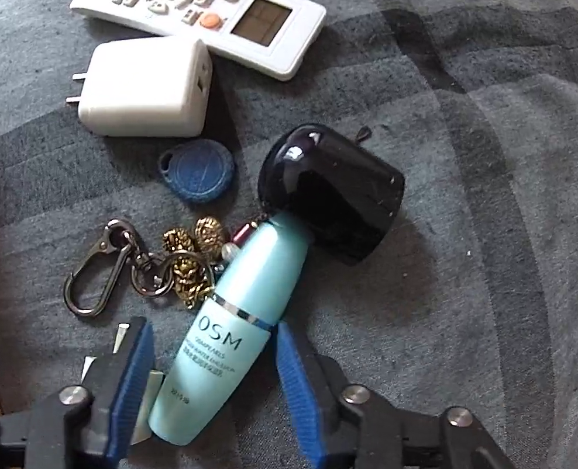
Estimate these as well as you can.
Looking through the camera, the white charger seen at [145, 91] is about 0.124 metres away.
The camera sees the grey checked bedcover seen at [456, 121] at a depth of 0.143 metres.
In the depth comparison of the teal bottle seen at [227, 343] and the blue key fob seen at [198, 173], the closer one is the teal bottle.
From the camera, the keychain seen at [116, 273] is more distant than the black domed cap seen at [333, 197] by 0.024 metres.
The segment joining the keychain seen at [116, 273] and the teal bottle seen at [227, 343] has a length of 0.057 metres.
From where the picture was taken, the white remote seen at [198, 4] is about 0.139 metres away.
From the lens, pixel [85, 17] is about 0.153 metres away.
